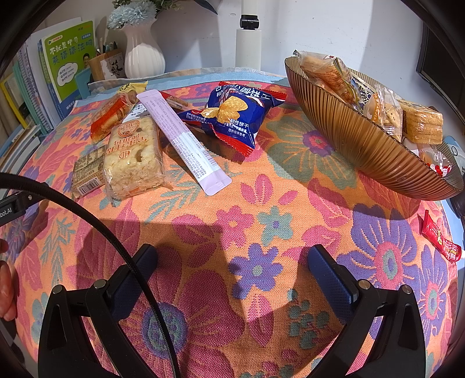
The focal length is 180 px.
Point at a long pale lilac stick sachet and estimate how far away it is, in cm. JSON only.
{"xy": [182, 140], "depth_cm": 14.5}
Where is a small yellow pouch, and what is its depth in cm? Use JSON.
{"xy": [131, 87], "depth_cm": 22.8}
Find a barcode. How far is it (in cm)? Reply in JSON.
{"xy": [89, 186], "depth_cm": 13.4}
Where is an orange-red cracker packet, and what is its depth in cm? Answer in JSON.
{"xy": [109, 118], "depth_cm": 18.1}
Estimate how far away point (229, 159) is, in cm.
16.1
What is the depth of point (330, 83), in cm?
15.2
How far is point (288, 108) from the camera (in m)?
0.219
